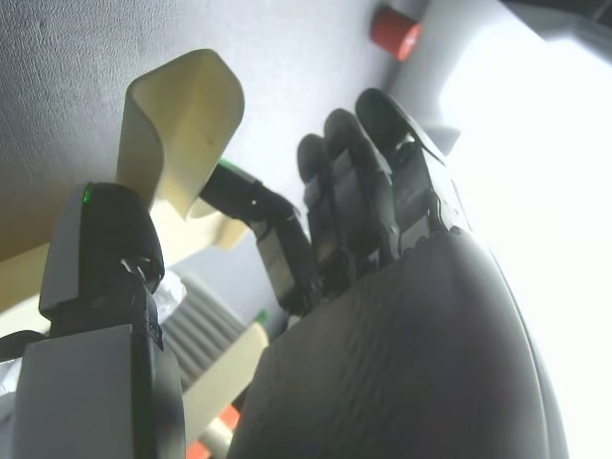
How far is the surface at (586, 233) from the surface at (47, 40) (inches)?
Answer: 17.0 inches.
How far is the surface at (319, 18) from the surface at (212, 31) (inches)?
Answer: 3.3 inches.
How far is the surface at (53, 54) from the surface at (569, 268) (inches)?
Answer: 18.3 inches.
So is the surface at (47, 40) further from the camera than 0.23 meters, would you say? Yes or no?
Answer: No.
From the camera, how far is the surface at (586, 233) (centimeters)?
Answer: 31.6 centimeters.
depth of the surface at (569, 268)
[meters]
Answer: 0.351 meters.
